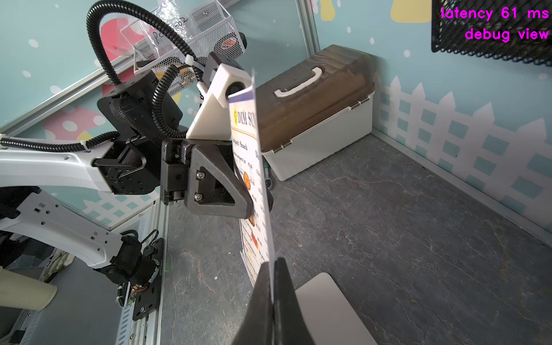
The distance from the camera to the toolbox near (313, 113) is 18.8 in.
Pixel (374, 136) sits 22.6 in from the camera.
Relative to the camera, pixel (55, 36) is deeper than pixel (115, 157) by 7.1 in.
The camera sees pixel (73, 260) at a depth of 28.9 in.
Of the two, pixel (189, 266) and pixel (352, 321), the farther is pixel (189, 266).
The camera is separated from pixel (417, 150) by 19.8 in.
